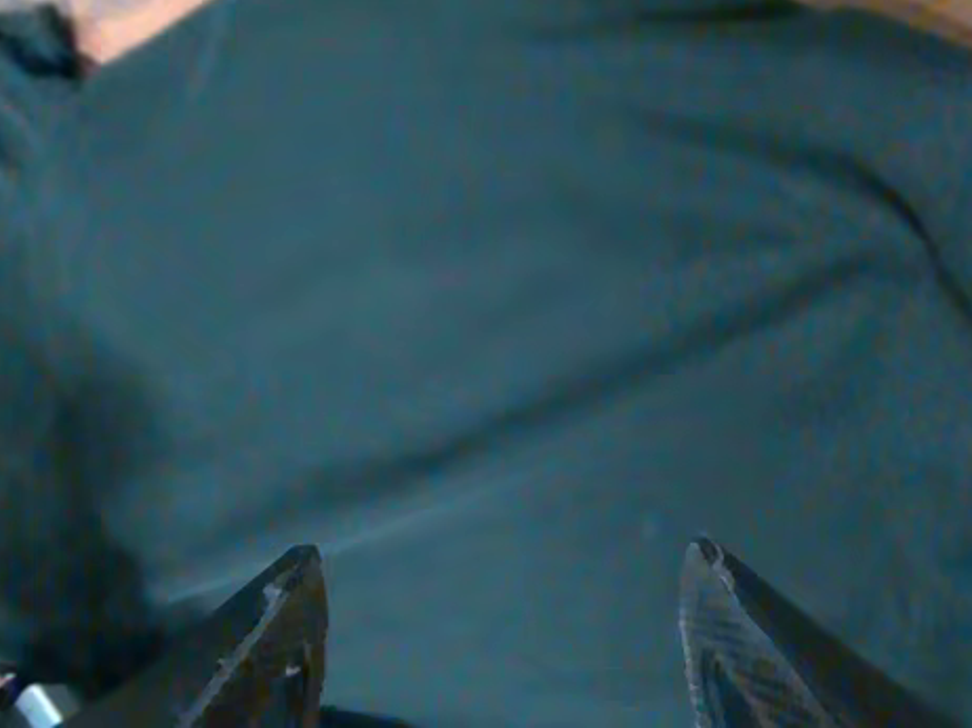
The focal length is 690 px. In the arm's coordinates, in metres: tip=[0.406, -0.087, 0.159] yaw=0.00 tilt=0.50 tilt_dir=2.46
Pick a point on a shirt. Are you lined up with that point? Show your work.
Shirt: at (527, 287)
Where the gripper would land: (684, 389)
Offset right in the image ≈ -0.062 m
Offset up in the image ≈ 0.037 m
Image right, in the arm's axes = (cos(yaw), sin(yaw)) = (cos(0.00), sin(0.00)) = (1.000, 0.000)
Image up, in the arm's axes = (-sin(yaw), cos(yaw)) = (0.000, 1.000)
Move = offset right × image right + offset up × image up = -0.062 × (1.000, 0.000) + 0.037 × (0.000, 1.000) = (-0.062, 0.037) m
Goal = tip + move = (0.406, -0.087) + (-0.062, 0.037) = (0.344, -0.050) m
Length of the move = √((-0.062)² + 0.037²) = 0.072 m
Lined up (within 0.02 m)? 0.072 ≥ 0.02, so no
